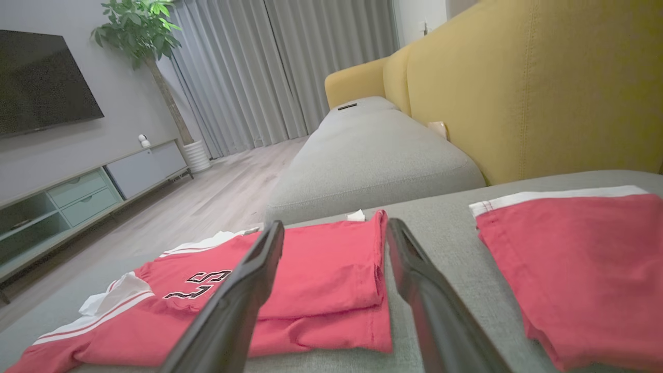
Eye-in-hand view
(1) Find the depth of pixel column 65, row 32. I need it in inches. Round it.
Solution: approx. 84 inches
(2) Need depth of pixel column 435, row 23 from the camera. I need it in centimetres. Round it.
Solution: approx. 168 centimetres
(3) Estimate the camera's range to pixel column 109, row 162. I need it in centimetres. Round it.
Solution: approx. 202 centimetres
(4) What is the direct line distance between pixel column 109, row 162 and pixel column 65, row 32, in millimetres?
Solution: approx. 1356 millimetres
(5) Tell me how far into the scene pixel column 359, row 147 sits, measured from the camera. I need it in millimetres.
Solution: approx. 797 millimetres
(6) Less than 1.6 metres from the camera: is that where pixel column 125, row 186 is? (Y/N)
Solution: N
